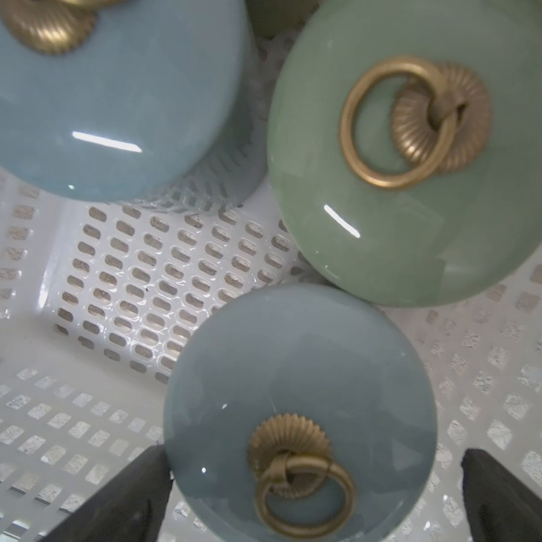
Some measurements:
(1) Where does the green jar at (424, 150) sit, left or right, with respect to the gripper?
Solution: Right
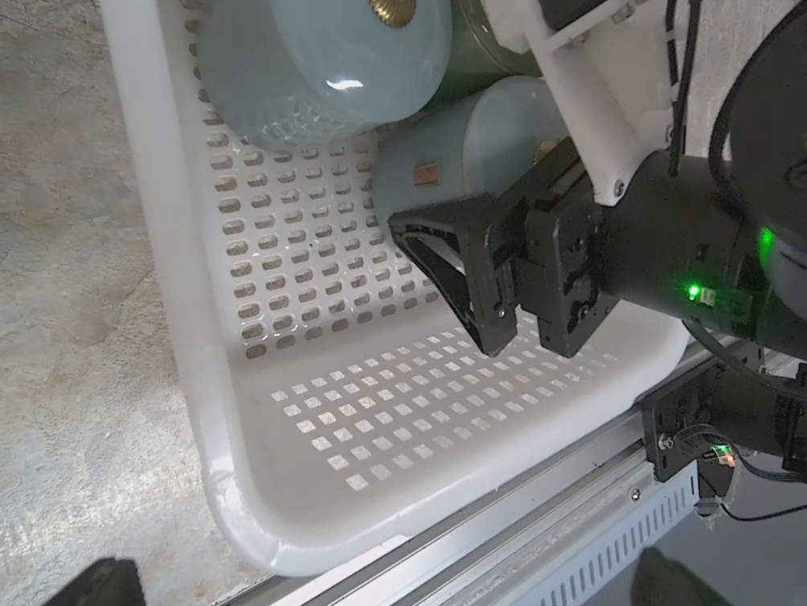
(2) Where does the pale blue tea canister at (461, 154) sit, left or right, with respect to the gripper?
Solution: Right
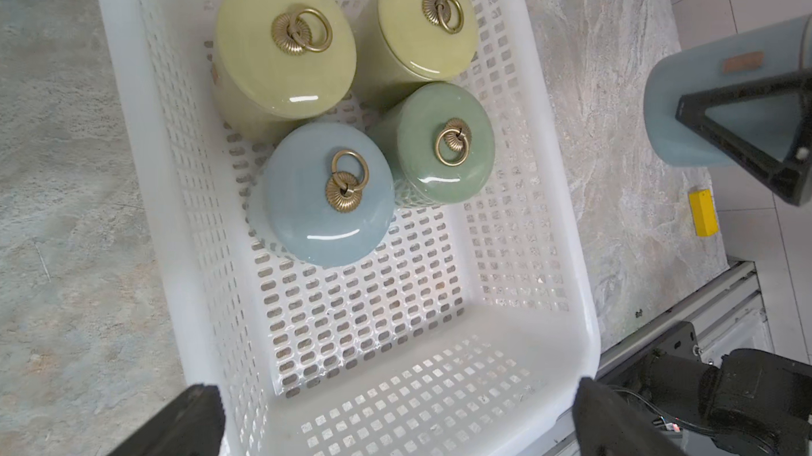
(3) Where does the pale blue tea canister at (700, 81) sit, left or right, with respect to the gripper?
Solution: Right
